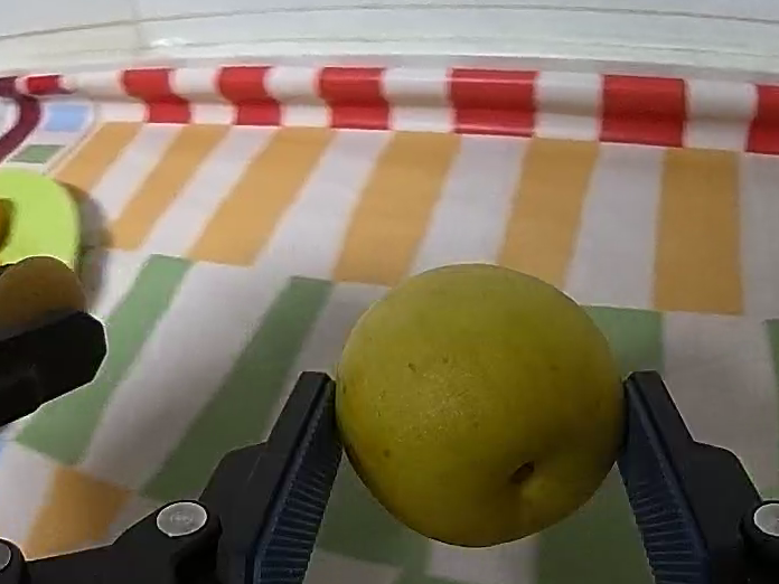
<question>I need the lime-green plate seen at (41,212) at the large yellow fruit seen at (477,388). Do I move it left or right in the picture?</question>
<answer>Right.</answer>
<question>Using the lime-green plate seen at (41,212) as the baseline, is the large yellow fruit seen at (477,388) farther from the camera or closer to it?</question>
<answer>Closer.</answer>
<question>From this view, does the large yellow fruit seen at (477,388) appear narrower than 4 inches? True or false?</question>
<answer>True.</answer>
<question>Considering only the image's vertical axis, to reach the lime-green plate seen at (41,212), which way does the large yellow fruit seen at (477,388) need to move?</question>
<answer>Up.</answer>
